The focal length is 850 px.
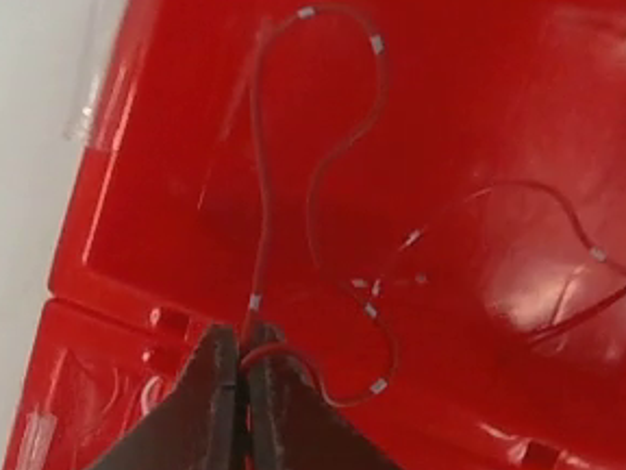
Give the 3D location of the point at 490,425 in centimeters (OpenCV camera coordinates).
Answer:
(4.0, 4.3, 19.5)

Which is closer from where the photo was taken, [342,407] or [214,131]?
[342,407]

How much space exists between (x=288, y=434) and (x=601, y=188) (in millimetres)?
188

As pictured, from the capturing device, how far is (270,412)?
0.101 meters

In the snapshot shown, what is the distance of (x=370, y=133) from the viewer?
0.266 meters

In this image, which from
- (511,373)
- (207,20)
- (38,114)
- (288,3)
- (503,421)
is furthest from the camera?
(38,114)

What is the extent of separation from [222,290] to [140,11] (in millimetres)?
77

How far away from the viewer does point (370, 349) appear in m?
0.215

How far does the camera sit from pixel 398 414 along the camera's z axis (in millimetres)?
197

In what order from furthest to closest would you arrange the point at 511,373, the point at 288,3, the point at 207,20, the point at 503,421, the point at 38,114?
the point at 38,114, the point at 288,3, the point at 511,373, the point at 207,20, the point at 503,421

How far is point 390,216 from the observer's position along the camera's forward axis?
0.267 metres

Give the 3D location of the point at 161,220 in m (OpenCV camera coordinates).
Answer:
(-0.043, -0.004, 0.237)

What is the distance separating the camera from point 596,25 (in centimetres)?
25.0

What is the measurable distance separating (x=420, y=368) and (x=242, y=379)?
107 mm

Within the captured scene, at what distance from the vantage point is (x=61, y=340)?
0.208m

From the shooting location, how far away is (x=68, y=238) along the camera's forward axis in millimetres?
205

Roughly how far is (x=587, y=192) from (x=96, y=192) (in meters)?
0.144

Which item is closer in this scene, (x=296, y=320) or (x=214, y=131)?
(x=296, y=320)

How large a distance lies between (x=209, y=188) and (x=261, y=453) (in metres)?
0.190

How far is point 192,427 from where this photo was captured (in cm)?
9.5

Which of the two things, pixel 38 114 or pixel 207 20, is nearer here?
pixel 207 20

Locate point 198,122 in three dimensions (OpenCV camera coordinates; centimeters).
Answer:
(-3.3, -3.2, 24.4)

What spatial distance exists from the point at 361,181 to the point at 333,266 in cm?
2.8
